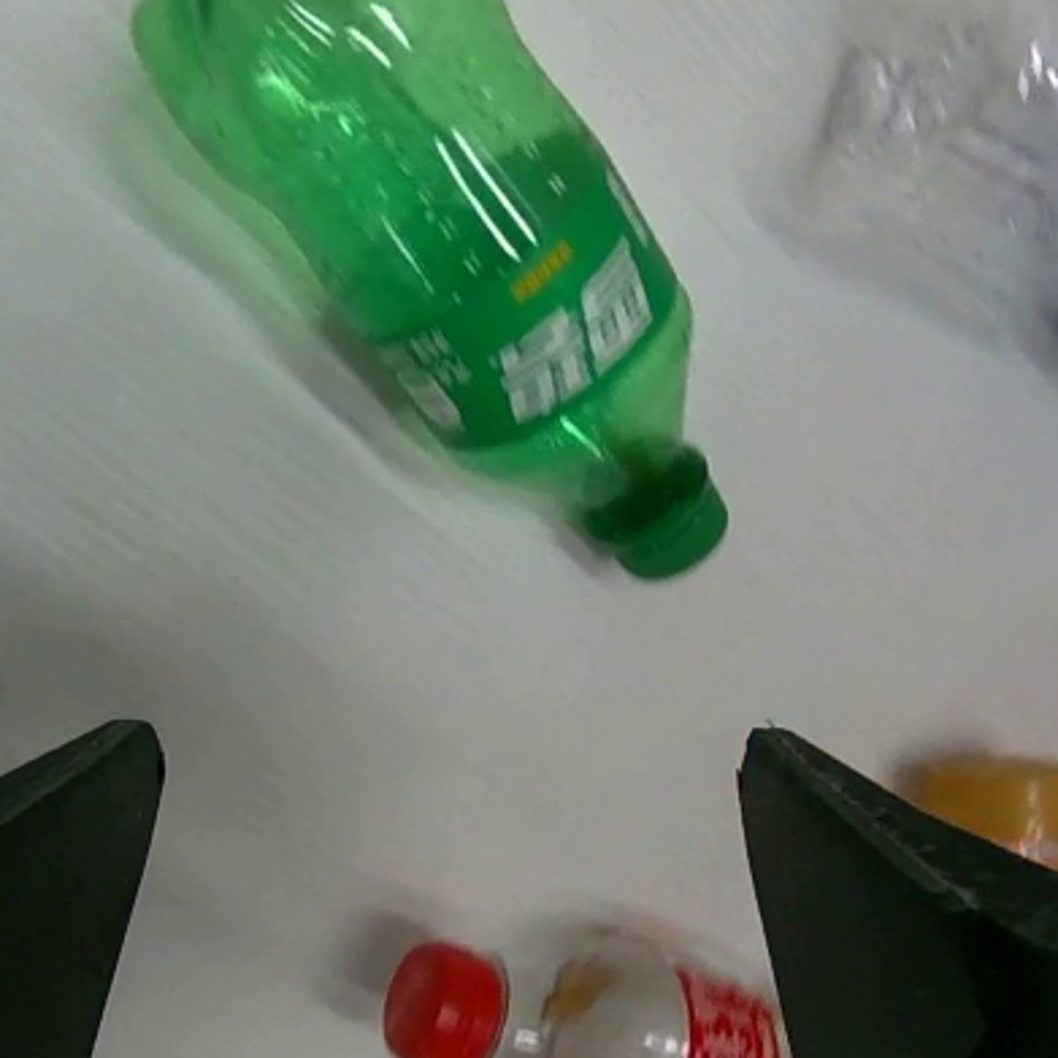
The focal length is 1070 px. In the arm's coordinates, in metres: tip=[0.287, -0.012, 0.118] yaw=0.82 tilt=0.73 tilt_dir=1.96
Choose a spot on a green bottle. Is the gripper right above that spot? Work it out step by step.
Green bottle: pixel (380, 106)
Where the gripper would land: (299, 596)
Gap right in the picture ≈ 0.006 m
Gap up in the picture ≈ 0.095 m
Picture right, in the arm's axes = (cos(yaw), sin(yaw)) = (cos(0.82), sin(0.82)) = (0.682, 0.731)
Picture up, in the arm's axes = (-sin(yaw), cos(yaw)) = (-0.731, 0.682)
Move = gap right × picture right + gap up × picture up = 0.006 × (0.682, 0.731) + 0.095 × (-0.731, 0.682) = (-0.065, 0.069) m
New position = tip + move = (0.287, -0.012) + (-0.065, 0.069) = (0.222, 0.057) m
Length of the move = √((-0.065)² + 0.069²) = 0.095 m
Lined up (within 0.02 m)? 0.095 ≥ 0.02, so no
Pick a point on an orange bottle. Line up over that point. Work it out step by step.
Orange bottle: pixel (1010, 802)
Where the gripper would land: (299, 596)
Gap right in the picture ≈ 0.192 m
Gap up in the picture ≈ -0.066 m
Picture right, in the arm's axes = (cos(yaw), sin(yaw)) = (cos(0.82), sin(0.82)) = (0.682, 0.731)
Picture up, in the arm's axes = (-sin(yaw), cos(yaw)) = (-0.731, 0.682)
Move = gap right × picture right + gap up × picture up = 0.192 × (0.682, 0.731) + (-0.066) × (-0.731, 0.682) = (0.179, 0.095) m
New position = tip + move = (0.287, -0.012) + (0.179, 0.095) = (0.466, 0.083) m
Length of the move = √(0.179² + 0.095²) = 0.203 m
Lined up to begin with (within 0.02 m)? 0.203 ≥ 0.02, so no
